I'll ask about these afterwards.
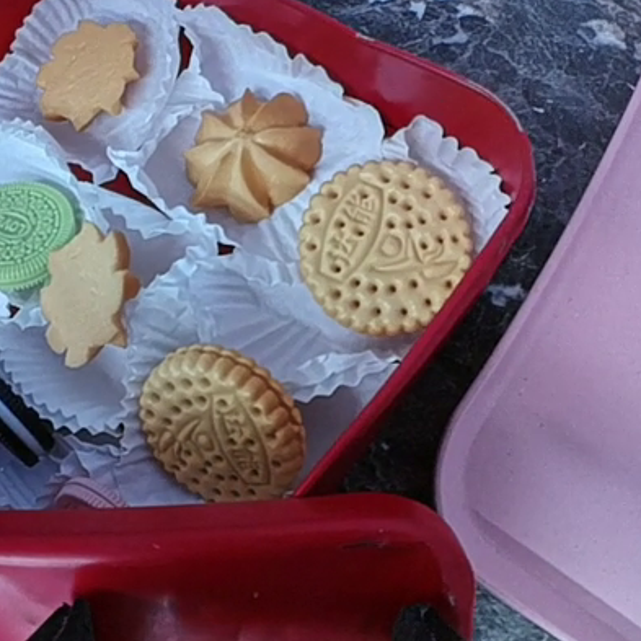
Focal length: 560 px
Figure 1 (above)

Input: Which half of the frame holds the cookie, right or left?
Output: Left
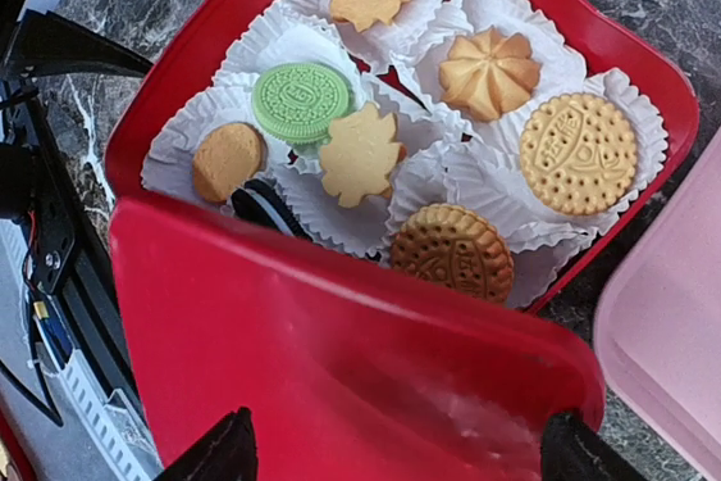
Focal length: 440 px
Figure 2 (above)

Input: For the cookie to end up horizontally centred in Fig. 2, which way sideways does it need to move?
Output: Left
